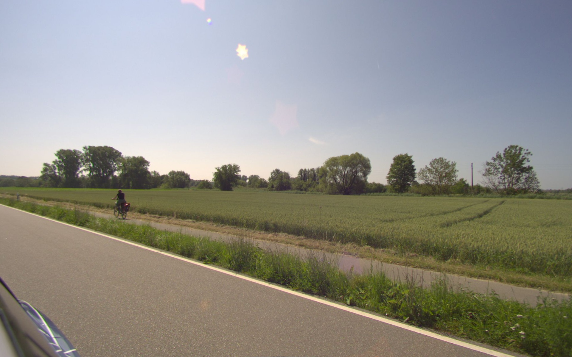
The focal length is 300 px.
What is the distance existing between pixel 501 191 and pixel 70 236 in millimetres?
92195

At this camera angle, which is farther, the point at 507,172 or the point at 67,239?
the point at 507,172

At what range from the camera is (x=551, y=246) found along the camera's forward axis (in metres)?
7.19

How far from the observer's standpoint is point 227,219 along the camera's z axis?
45.8 feet

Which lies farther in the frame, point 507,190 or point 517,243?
point 507,190

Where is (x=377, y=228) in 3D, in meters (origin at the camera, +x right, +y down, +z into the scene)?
(3.69, 1.92, 11.49)

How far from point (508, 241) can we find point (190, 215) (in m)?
13.7

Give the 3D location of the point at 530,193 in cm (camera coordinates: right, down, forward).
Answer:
(5522, 344, 6591)

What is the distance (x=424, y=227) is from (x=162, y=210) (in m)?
15.1

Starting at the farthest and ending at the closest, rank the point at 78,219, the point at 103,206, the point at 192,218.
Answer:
1. the point at 103,206
2. the point at 192,218
3. the point at 78,219

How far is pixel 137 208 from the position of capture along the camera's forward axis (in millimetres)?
20670

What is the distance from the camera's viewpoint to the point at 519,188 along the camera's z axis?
75075mm

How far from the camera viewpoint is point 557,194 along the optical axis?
70575 millimetres

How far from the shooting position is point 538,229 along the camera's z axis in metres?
11.8

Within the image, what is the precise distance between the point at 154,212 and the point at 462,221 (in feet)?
58.5

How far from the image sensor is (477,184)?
79708mm

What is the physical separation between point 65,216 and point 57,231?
4358 millimetres

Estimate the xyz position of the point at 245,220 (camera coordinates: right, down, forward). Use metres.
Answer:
(-1.68, 1.90, 13.63)

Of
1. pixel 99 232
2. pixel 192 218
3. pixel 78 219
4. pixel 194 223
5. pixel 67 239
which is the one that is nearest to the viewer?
pixel 67 239

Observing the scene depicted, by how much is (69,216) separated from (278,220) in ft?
29.7

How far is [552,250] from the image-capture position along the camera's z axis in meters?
6.69

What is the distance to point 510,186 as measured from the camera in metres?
73.9

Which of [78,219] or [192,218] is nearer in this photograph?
[78,219]
